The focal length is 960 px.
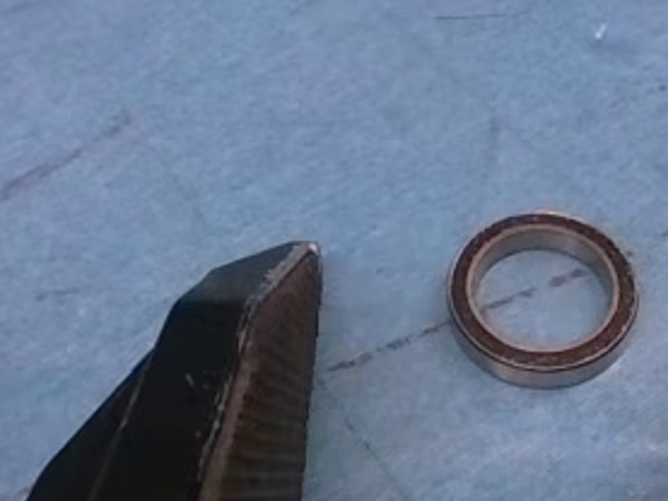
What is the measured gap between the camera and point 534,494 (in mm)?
93

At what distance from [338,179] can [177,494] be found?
0.058 metres

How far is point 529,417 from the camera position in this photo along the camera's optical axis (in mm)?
98

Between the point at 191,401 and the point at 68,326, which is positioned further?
the point at 68,326

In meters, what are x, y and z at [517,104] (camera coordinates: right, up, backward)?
(0.024, 0.019, -0.124)

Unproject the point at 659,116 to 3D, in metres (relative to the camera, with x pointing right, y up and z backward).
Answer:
(0.042, 0.017, -0.119)

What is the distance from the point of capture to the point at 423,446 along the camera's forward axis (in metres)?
0.098

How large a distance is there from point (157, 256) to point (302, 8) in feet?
0.153

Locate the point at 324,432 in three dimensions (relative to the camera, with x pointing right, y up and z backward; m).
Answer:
(-0.001, -0.019, -0.100)

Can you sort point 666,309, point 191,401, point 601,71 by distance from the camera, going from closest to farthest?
point 191,401
point 666,309
point 601,71

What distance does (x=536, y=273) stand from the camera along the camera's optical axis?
0.108 m

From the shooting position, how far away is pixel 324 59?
0.440 ft

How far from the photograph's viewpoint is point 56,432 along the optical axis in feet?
0.347

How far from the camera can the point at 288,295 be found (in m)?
0.102

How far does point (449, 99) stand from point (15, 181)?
5.8cm

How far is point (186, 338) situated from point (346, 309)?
0.025 metres

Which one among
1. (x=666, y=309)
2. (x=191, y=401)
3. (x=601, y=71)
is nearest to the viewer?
(x=191, y=401)

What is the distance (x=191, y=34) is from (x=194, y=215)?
0.113 feet

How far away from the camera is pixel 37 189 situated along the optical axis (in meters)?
0.127

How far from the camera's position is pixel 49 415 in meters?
0.107

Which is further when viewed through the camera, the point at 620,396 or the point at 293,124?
the point at 293,124

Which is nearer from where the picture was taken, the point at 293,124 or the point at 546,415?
the point at 546,415
